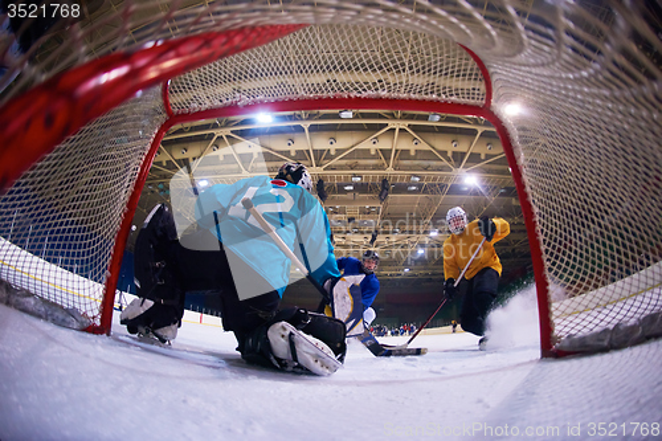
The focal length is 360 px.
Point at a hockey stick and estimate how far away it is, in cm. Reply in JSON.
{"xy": [442, 301], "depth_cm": 336.3}
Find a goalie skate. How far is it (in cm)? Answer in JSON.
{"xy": [302, 350], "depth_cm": 125.0}
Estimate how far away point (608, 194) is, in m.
1.392
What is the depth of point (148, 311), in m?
1.661
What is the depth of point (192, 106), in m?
1.867
